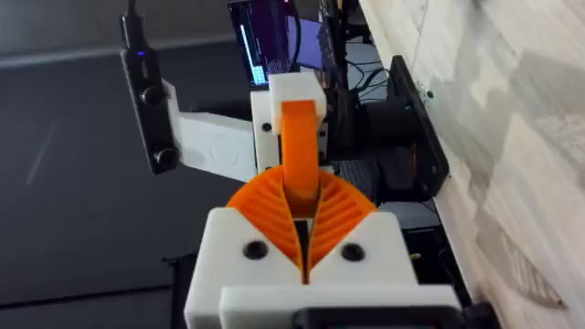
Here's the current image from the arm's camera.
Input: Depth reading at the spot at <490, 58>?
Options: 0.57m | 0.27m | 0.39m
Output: 0.27m
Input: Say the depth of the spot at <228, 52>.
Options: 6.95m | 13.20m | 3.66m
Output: 3.66m
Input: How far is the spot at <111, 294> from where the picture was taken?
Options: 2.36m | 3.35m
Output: 2.36m
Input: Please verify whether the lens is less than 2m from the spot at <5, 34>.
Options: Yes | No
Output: No
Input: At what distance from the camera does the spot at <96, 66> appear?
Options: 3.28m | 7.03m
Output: 3.28m
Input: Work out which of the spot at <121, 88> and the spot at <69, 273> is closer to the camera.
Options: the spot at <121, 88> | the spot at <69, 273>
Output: the spot at <69, 273>
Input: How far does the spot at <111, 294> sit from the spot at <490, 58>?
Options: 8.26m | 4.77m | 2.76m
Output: 2.76m
